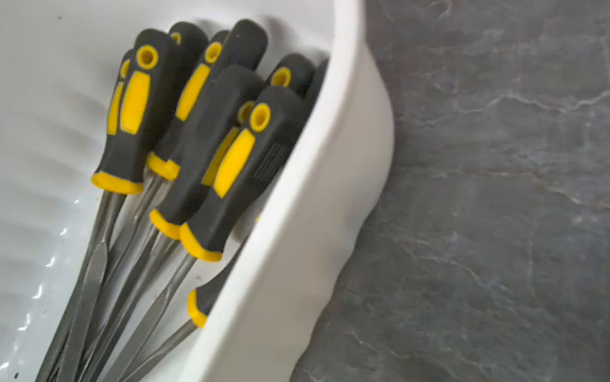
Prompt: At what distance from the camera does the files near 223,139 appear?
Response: Its depth is about 15.1 centimetres.

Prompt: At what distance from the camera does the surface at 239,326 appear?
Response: Its depth is about 10.2 centimetres.

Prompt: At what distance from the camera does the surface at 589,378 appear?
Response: Its depth is about 11.5 centimetres.

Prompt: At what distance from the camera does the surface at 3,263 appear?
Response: Its depth is about 20.8 centimetres.

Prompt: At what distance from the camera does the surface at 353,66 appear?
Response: Its depth is about 9.6 centimetres.

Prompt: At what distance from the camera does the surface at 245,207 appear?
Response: Its depth is about 15.1 centimetres.

